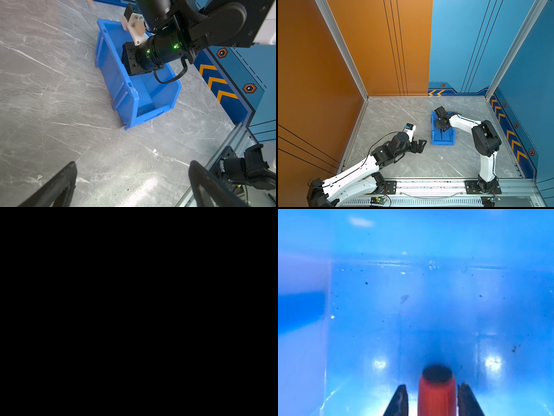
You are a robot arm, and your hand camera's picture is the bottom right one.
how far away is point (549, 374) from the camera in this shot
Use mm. 115
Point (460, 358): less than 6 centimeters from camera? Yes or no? no
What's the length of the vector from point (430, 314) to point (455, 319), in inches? 0.5
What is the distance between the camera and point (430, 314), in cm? 11.7
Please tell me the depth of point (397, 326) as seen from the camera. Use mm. 120
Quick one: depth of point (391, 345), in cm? 12.2
